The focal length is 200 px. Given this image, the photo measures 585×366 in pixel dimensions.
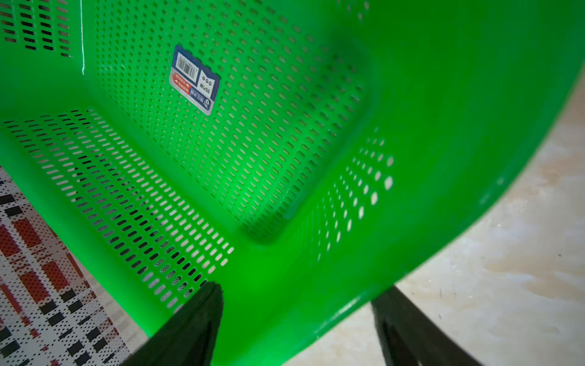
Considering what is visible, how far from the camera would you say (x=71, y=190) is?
0.194 m

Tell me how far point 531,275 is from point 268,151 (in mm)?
198

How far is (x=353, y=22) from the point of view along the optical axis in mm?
129

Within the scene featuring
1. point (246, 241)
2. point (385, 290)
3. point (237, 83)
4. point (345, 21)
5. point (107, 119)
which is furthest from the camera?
point (107, 119)

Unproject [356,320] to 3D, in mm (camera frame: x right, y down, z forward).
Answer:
(62, 125, 197)

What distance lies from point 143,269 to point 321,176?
6.82 inches

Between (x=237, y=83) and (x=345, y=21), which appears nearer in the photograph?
(x=345, y=21)

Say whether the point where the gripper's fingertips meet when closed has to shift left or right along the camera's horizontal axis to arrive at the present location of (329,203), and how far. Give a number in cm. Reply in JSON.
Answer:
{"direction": "right", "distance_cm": 2.4}

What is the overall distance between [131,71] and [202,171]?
0.129m

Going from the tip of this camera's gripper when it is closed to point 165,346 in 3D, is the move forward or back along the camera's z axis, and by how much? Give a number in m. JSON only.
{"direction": "back", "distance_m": 0.034}

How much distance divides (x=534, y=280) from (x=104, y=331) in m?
0.797

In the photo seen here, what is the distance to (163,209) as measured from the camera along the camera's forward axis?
21.5cm

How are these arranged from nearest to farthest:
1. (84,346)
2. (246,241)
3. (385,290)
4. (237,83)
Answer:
(385,290), (237,83), (246,241), (84,346)

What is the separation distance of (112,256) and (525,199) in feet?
0.994

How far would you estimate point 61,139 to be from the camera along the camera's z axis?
0.215 meters

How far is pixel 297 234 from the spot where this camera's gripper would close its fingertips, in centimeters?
7.4

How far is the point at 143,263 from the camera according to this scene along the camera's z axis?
0.600ft

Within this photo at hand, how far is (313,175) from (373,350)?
17.3 centimetres

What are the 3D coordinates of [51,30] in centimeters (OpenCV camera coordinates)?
(-26.5, -15.4, 22.5)

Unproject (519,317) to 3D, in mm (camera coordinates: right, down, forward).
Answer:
(156, 87, 140)

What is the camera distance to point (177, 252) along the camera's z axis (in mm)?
198

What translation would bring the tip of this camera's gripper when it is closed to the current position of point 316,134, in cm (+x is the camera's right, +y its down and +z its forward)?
(1.8, -8.4, 6.3)

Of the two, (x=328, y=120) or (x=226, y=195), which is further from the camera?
(x=226, y=195)

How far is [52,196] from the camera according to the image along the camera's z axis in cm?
18.4

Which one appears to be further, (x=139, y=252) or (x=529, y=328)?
(x=139, y=252)

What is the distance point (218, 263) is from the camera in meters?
0.200

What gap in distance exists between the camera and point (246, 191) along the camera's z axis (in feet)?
0.667
